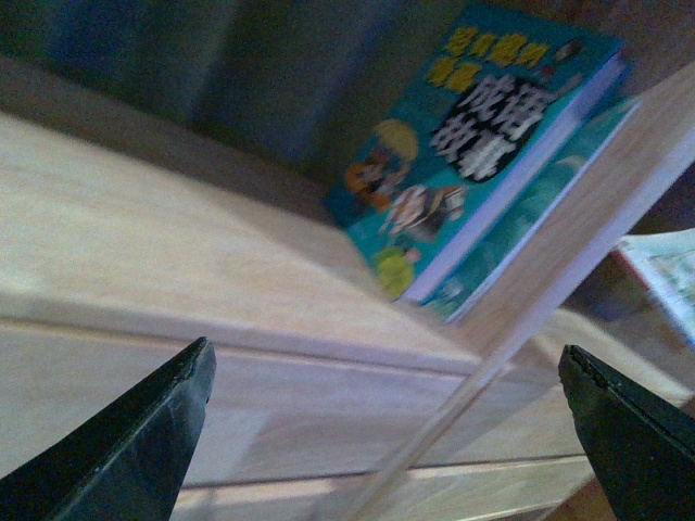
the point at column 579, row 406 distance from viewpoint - 9 cm
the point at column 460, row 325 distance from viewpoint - 35 cm
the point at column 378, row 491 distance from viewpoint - 43 cm
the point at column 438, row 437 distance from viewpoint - 40 cm
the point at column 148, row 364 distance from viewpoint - 22 cm
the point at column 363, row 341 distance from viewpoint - 28 cm
